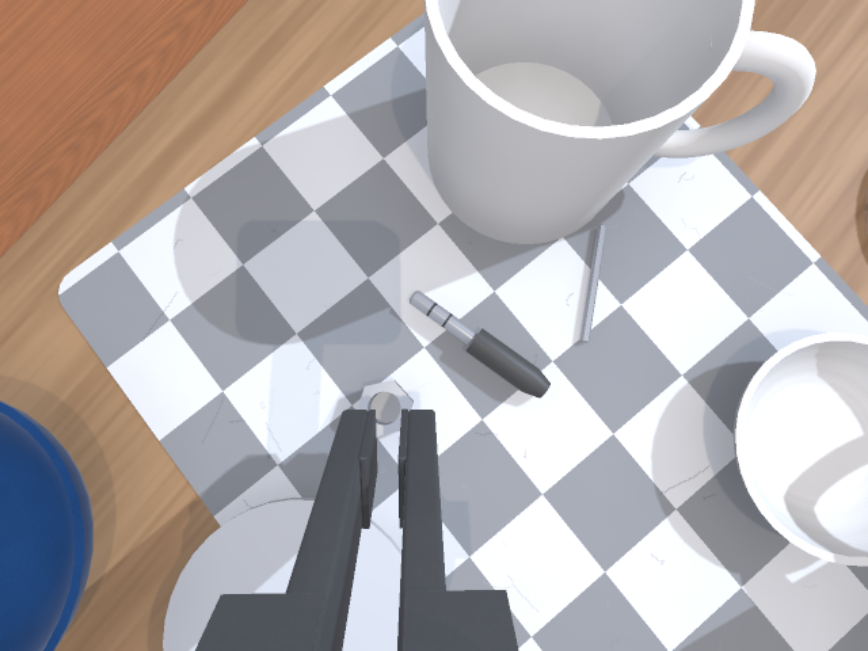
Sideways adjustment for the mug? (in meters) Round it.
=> right: 0.08 meters
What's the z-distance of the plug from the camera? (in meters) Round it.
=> 0.18 meters
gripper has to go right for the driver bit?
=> yes
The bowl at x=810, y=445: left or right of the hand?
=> right
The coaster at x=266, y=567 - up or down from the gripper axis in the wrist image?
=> down
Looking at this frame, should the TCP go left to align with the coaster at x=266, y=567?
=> yes
